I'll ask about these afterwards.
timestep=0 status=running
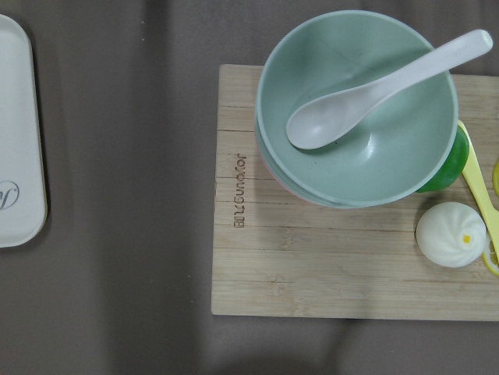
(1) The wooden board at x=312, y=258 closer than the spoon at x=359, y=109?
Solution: No.
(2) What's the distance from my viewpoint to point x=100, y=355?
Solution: 35.0 cm.
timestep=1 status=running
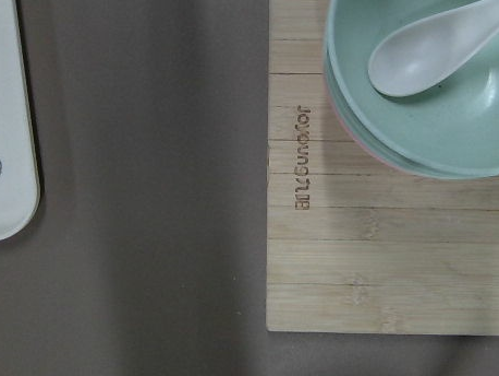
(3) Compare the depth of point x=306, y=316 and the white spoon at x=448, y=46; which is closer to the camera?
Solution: The white spoon at x=448, y=46.
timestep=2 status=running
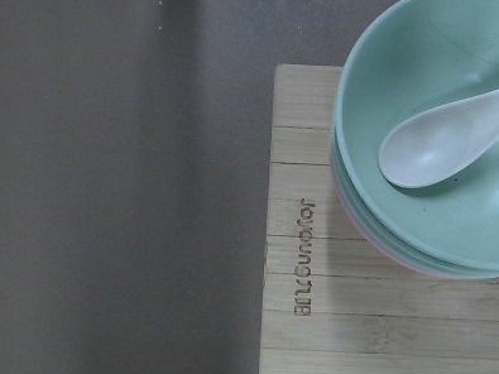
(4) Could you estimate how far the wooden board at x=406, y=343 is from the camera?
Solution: 33.9 cm.
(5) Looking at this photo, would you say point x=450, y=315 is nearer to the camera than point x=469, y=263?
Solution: No.
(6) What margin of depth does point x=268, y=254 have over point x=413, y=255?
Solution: 9.8 cm.
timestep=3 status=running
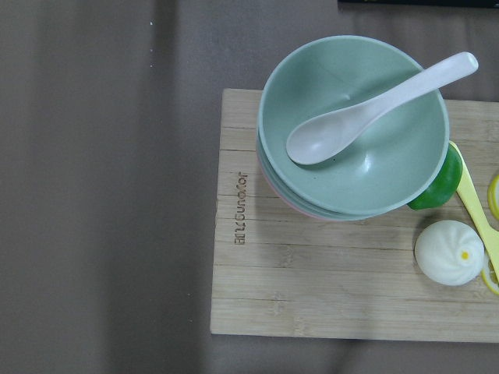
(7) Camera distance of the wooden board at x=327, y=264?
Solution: 35.0 cm.
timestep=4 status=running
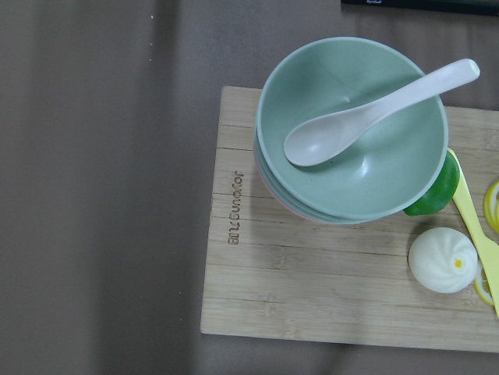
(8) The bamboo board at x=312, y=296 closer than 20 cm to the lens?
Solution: No.
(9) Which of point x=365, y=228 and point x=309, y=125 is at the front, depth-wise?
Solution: Point x=309, y=125.
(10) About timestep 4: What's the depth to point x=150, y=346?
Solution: 34.1 cm.
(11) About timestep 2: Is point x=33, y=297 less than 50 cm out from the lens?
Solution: Yes.
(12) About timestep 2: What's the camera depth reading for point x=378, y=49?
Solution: 27.2 cm.
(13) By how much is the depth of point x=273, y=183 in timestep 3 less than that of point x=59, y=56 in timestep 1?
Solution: 8.5 cm.
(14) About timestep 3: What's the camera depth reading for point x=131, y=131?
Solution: 36.8 cm.
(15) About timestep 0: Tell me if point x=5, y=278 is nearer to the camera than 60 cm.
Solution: Yes.
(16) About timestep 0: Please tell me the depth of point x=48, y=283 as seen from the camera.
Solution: 34.9 cm.
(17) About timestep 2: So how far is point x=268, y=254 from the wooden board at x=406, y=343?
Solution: 9.8 cm.
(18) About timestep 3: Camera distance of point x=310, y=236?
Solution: 35.2 cm.
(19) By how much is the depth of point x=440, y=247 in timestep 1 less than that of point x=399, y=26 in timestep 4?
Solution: 5.2 cm.
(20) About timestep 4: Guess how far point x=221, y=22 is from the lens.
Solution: 38.1 cm.
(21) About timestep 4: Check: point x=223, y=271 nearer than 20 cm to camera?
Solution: No.
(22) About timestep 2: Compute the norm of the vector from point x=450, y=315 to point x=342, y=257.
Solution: 7.4 cm.
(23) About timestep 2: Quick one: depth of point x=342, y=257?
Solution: 35.0 cm.
